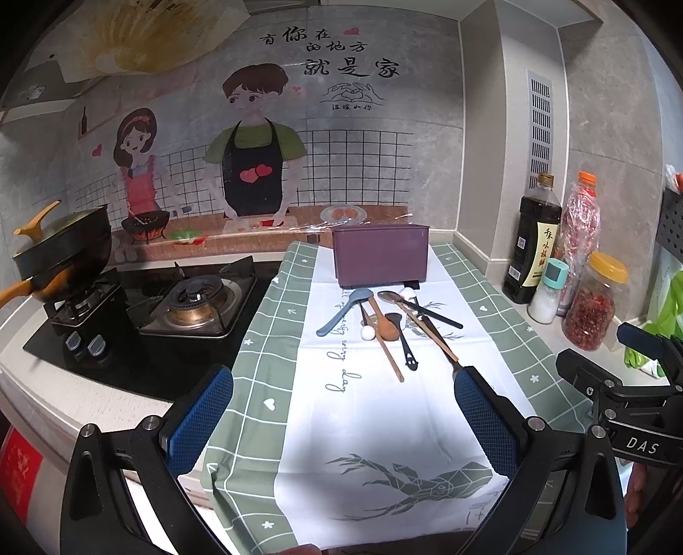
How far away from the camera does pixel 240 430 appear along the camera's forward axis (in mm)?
237

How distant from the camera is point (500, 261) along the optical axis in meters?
0.501

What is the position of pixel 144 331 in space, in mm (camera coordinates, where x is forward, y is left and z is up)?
(368, 356, -78)

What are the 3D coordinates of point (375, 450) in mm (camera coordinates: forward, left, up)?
(226, -32, -162)

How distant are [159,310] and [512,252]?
0.756m

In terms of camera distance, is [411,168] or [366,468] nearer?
[366,468]

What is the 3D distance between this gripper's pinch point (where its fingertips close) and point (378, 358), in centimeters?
22.8

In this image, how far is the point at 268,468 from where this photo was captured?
8.05 inches

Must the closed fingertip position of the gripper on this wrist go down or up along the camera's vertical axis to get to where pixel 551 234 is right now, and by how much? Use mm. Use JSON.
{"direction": "up", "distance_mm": 137}

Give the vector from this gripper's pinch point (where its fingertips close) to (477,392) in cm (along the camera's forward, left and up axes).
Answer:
(-4.5, -5.2, -0.5)

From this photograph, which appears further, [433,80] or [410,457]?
[433,80]

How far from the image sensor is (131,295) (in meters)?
0.494

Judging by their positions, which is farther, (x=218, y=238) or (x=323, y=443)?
(x=218, y=238)

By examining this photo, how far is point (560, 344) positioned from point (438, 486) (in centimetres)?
34.7

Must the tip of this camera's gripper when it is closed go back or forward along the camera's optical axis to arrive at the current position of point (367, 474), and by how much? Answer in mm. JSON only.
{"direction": "forward", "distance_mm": 65}

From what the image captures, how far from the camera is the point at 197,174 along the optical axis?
1.889 ft

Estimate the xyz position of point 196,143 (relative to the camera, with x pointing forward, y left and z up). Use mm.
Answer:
(532, 384, 379)

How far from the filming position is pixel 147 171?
0.549 metres

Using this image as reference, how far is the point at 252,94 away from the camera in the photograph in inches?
19.04

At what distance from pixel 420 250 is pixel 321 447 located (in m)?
0.392

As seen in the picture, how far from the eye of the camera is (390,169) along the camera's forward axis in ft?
1.953

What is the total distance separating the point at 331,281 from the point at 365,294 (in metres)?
0.092

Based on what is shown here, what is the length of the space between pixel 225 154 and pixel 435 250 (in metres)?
0.595

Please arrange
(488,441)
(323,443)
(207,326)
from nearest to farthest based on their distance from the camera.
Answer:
(488,441) → (323,443) → (207,326)

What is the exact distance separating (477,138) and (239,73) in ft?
1.974

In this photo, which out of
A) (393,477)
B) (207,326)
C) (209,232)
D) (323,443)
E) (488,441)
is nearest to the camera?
(488,441)

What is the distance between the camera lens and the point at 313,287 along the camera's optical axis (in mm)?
510
